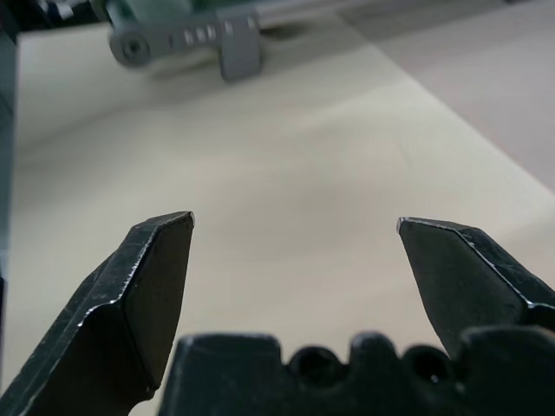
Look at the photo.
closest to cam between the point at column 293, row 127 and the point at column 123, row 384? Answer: the point at column 123, row 384
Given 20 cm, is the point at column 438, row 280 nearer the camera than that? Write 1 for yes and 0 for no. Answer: 1
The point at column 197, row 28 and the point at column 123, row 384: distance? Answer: around 29.9 cm
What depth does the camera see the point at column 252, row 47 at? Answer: around 33.3 cm
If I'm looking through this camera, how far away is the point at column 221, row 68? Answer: around 34.2 cm
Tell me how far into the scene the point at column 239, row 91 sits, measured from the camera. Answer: around 33.8 cm
